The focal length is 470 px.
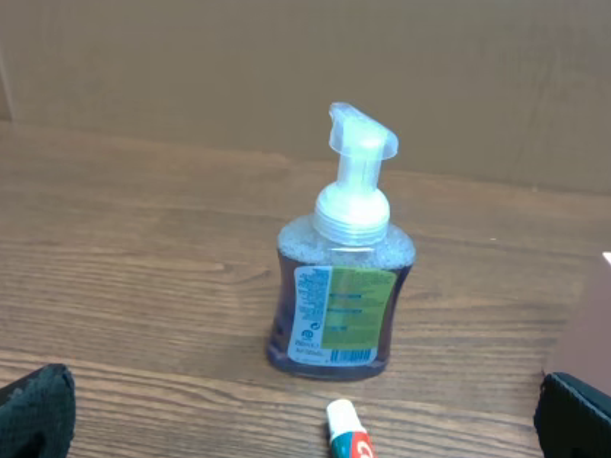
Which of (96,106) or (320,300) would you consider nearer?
(320,300)

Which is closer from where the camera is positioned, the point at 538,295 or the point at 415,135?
the point at 538,295

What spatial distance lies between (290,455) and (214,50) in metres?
0.45

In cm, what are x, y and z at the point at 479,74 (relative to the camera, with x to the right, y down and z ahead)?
(20.3, -18.0, 54.6)

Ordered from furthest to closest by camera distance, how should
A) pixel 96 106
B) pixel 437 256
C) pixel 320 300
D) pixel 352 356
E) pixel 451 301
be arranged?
1. pixel 96 106
2. pixel 437 256
3. pixel 451 301
4. pixel 352 356
5. pixel 320 300

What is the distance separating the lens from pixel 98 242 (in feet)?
1.38

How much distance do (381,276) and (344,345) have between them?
5.7 cm

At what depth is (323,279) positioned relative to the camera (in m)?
0.27

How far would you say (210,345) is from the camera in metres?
0.33

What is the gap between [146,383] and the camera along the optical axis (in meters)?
0.30

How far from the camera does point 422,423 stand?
0.29 meters

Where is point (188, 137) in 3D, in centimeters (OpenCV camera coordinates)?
(-15.2, -11.9, 61.5)

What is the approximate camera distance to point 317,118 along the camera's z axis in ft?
1.93

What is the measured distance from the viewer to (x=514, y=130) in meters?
0.58

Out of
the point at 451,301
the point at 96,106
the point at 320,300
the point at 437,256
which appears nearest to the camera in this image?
the point at 320,300

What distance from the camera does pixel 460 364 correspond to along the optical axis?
33.8 centimetres

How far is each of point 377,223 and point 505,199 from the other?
0.37 metres

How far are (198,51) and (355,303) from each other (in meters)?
0.41

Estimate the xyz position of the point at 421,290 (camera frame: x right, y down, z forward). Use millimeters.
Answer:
(100, 53, 407)

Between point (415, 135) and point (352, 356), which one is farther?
point (415, 135)

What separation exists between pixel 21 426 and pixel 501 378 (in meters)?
0.32

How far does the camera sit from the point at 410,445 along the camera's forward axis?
27.9cm

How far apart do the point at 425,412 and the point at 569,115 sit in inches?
17.27
